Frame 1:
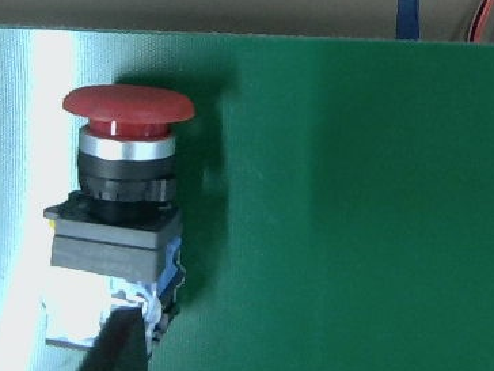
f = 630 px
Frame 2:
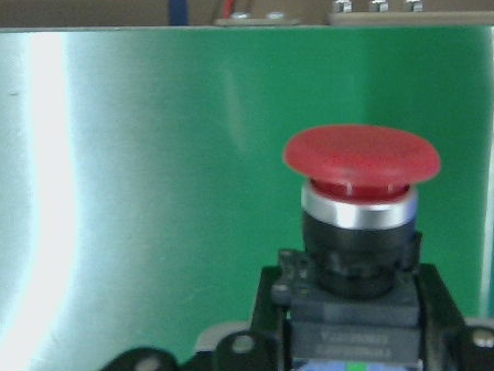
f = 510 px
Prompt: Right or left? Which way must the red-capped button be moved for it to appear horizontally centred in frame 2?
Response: left

